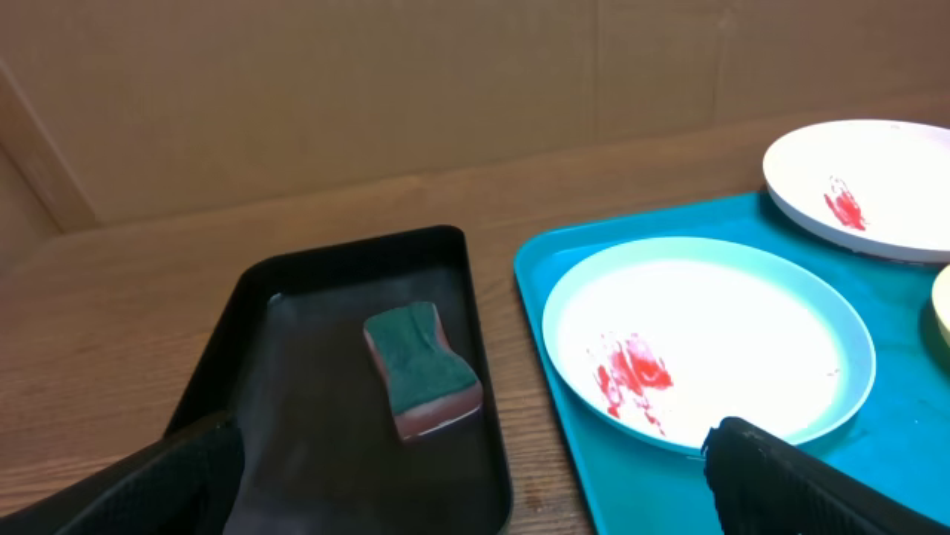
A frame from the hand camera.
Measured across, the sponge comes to 4.7 cm.
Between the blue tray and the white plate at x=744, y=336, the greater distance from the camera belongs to the white plate.
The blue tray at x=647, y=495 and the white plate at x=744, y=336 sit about 13.2 cm from each other.
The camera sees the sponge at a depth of 28.3 cm.
